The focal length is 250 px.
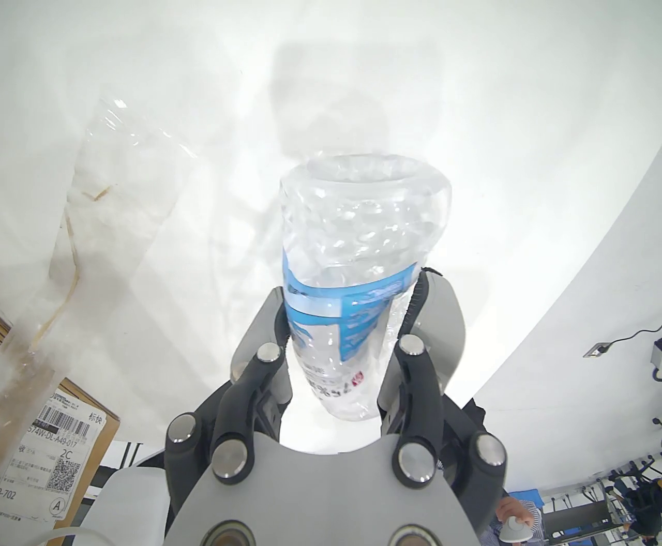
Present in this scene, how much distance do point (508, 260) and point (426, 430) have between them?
0.453 feet

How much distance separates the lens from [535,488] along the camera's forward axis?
2393 mm

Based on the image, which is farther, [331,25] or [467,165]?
[467,165]

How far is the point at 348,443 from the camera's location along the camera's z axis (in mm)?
340

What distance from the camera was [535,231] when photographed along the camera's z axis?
14.3cm

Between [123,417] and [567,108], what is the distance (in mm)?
469

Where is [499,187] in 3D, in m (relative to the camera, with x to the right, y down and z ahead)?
(0.091, -0.046, 0.127)

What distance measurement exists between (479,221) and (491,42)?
0.273 ft

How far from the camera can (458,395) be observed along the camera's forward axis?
261mm

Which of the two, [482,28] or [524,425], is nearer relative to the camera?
[482,28]

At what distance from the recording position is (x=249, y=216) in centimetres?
13.7

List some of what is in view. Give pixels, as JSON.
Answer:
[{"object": "bottle", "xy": [362, 222]}]

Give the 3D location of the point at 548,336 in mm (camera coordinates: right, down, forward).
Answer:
(903, 248, 974)

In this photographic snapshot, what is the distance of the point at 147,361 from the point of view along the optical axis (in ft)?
0.714

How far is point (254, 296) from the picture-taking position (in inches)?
6.84

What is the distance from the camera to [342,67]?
0.314 feet

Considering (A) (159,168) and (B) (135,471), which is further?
(B) (135,471)

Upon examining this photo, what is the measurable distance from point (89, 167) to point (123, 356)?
0.169 meters
